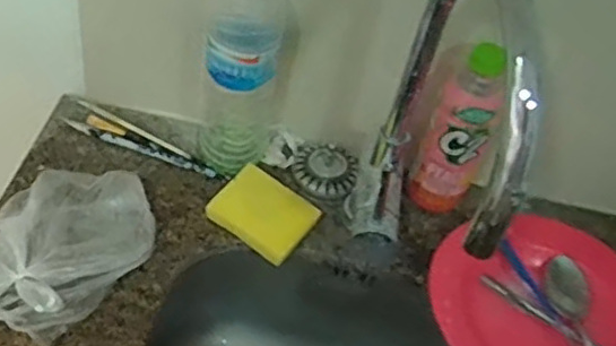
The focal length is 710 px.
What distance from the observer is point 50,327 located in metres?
0.629

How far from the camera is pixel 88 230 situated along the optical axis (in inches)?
28.53

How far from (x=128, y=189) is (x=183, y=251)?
88 mm

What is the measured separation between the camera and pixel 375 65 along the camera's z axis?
0.765m

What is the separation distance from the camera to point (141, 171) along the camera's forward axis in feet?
2.606

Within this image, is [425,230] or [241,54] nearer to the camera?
[241,54]

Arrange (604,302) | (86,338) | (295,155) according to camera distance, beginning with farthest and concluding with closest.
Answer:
1. (295,155)
2. (604,302)
3. (86,338)

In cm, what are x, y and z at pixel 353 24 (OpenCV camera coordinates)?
(4.5, -15.8, 75.5)

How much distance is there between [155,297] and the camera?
693mm

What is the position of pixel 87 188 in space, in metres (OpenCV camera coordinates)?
(-0.242, 0.017, 0.750)

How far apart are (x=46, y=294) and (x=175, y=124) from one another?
0.916 feet

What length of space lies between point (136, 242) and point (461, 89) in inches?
13.96

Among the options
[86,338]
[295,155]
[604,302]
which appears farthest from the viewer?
[295,155]

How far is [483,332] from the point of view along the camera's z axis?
712 mm

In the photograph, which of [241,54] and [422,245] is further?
[422,245]

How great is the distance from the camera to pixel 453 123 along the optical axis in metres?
0.726

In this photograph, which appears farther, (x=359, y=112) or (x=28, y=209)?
(x=359, y=112)

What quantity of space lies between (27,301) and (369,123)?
1.347ft

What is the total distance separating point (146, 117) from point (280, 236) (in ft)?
0.786

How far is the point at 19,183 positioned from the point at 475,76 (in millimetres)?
495

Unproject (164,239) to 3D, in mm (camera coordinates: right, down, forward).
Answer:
(-154, 70, 744)

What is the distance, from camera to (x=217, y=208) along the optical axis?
0.751 meters

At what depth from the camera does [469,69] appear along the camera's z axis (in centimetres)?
71.8
